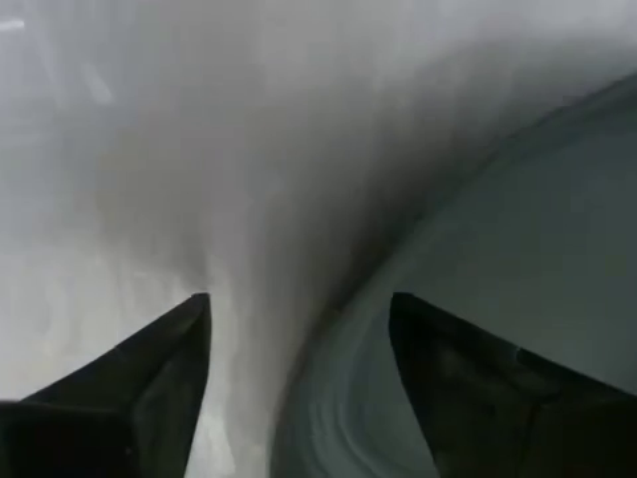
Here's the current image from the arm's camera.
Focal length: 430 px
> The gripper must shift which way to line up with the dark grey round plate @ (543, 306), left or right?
Right, I think.
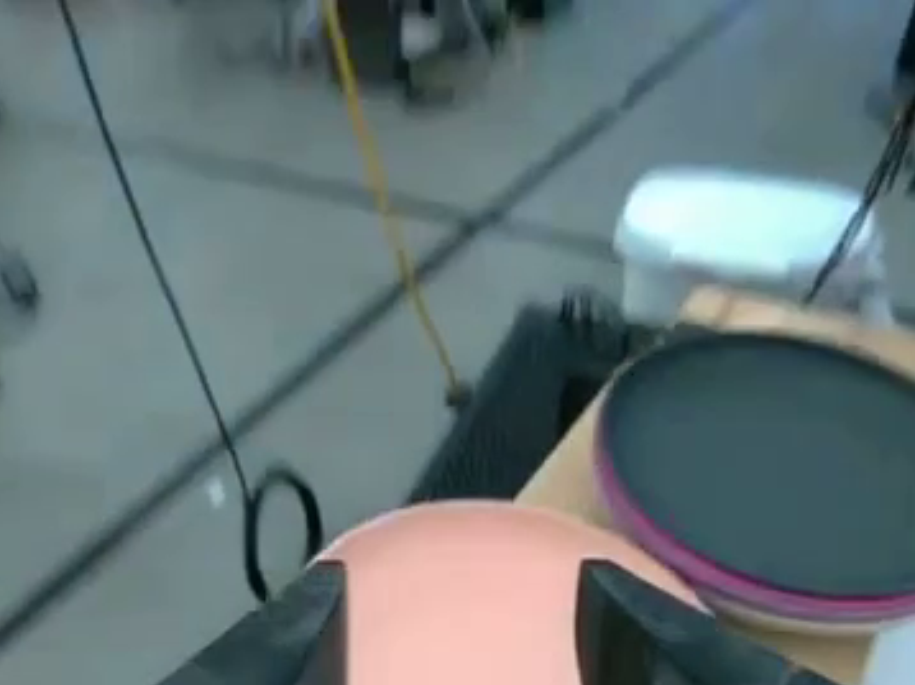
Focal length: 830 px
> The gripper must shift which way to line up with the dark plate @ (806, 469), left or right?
Right, I think.
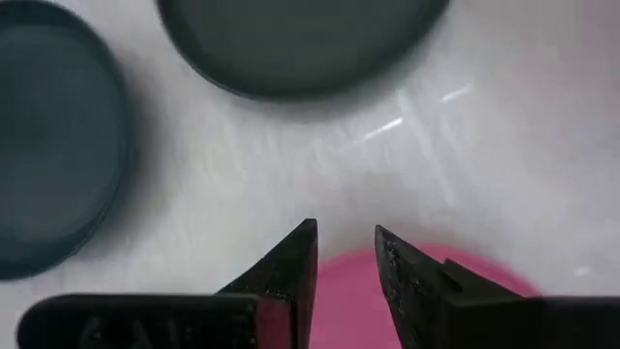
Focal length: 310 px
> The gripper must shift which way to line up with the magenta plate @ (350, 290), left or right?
Right, I think.
